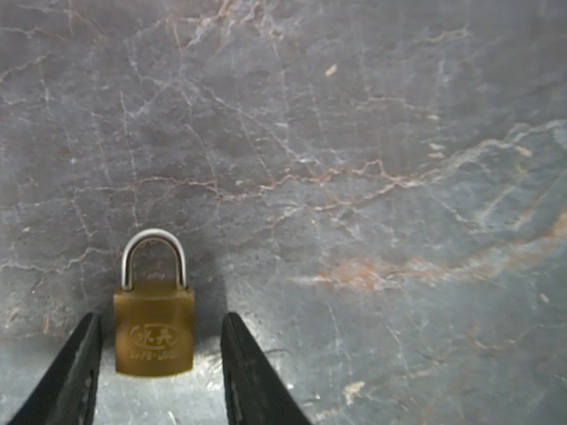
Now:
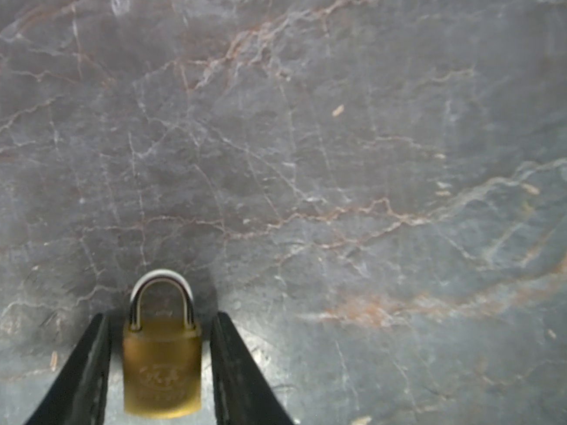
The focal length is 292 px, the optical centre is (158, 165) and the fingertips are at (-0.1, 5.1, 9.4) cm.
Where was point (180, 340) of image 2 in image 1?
[173, 300]
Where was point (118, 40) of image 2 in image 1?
out of view
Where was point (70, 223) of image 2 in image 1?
[61, 184]
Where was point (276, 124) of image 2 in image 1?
[269, 83]
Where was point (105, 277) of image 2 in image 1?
[97, 239]
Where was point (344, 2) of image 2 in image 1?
out of view
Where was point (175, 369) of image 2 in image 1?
[167, 329]
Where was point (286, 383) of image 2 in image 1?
[279, 347]
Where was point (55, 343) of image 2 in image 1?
[47, 307]
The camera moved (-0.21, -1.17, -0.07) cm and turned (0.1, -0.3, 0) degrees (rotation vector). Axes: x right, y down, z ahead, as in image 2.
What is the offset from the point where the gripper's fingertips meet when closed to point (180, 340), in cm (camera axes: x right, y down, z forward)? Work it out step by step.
Match in image 1: (173, 300)
Lens distortion: small
Corrected for the turn = (173, 300) rotated by (-0.1, 0.3, 0) degrees = (175, 301)
Disparity in y = 301 - 340 = -39 px
Pixels from centre = 301 - 165 = 136 px
Depth = (focal length * move down - pixels from centre * move ahead) / disparity = (292 * (-1.17) - 136 * (-0.07)) / (-39) = (-341.64 - (-9.52)) / (-39) = -332.12 / (-39) = 8.5 cm
Right of the camera ~ 0.7 cm
Down from the camera ~ 4.8 cm
Offset = (right, down, depth) - fingertips = (0.7, 4.8, 8.5) - (-0.1, 5.1, 9.4) = (0.8, -0.3, -0.9) cm
Between the fingers? yes
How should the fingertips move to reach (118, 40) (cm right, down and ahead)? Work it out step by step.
Match in image 1: out of view, so can't triangulate
Depth by eye ~ 8.9 cm
Right of the camera ~ -1.2 cm
Down from the camera ~ -3.6 cm
Offset = (right, down, depth) - fingertips = (-1.2, -3.6, 8.9) - (-0.1, 5.1, 9.4) = (-1.1, -8.7, -0.5) cm
Between the fingers? no
